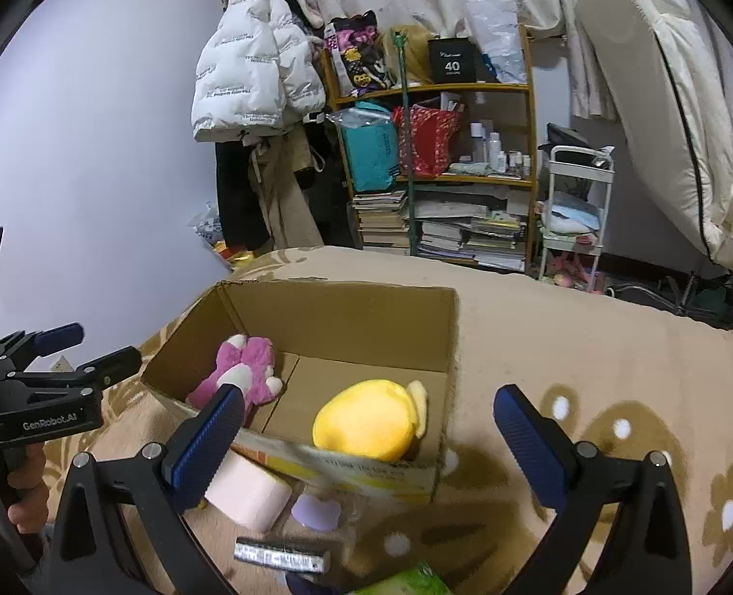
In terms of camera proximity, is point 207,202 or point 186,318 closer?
point 186,318

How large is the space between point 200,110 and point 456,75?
2.564 ft

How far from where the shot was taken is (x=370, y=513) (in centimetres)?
19.6

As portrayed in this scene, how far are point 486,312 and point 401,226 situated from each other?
783 millimetres

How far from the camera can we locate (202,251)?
118.0 cm

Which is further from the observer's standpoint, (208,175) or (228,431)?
(208,175)

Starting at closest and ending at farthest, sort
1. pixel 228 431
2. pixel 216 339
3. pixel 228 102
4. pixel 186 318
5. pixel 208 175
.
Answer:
pixel 228 431 < pixel 186 318 < pixel 216 339 < pixel 228 102 < pixel 208 175

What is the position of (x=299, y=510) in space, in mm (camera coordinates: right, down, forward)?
(-54, 173, 192)

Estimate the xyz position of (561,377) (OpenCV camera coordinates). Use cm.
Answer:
(20.8, 8.4, 25.9)

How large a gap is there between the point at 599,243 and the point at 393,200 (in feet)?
2.336

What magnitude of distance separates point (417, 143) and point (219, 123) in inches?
24.59

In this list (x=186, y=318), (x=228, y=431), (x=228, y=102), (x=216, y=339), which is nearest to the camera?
(x=228, y=431)

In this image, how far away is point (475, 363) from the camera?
11.91 inches

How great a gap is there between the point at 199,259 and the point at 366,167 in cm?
82.4

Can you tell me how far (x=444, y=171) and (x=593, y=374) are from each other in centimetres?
87.2

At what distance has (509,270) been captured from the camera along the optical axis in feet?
3.357

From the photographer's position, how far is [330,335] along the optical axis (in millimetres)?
301

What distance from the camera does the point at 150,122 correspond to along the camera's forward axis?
809 mm

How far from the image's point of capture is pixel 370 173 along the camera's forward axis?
0.991 meters

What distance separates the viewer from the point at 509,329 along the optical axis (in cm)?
33.2

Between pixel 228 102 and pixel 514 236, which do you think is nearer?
pixel 228 102

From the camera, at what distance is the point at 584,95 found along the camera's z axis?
619mm

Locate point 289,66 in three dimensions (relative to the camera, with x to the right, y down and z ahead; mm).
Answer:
(-250, -748, 723)
